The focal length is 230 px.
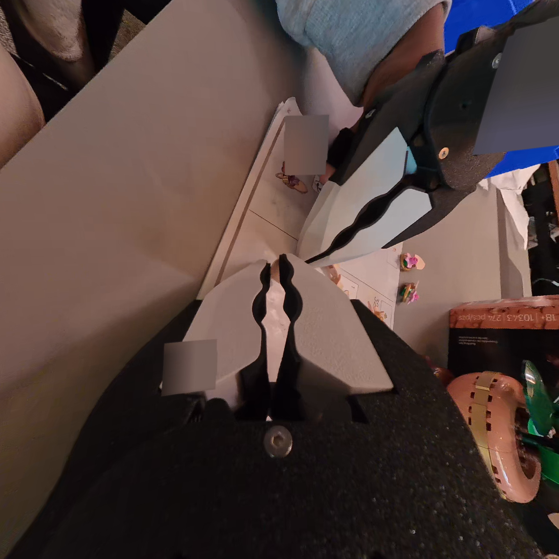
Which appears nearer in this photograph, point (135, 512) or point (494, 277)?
point (135, 512)

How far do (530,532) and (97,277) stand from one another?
0.337 m

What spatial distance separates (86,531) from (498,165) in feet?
1.952

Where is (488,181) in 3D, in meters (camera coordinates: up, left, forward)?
(0.194, -0.414, 0.465)

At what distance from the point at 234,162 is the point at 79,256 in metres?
0.102

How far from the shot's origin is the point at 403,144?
5.08 inches

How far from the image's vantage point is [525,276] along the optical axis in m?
0.521

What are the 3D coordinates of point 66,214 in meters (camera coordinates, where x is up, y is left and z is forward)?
(0.028, 0.093, 0.102)

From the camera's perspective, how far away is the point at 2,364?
0.281 ft

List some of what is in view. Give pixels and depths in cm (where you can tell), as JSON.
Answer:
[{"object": "worktop", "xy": [453, 272], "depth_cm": 31.6}, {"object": "peach petal", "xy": [275, 272]}]

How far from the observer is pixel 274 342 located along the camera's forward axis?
0.489ft

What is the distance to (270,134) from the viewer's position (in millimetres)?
170

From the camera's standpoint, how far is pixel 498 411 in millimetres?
156

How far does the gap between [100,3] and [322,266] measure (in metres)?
0.342

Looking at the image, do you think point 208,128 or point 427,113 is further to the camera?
point 208,128

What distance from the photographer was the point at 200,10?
0.512 ft

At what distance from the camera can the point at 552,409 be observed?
0.159 meters

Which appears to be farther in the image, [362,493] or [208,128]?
[208,128]
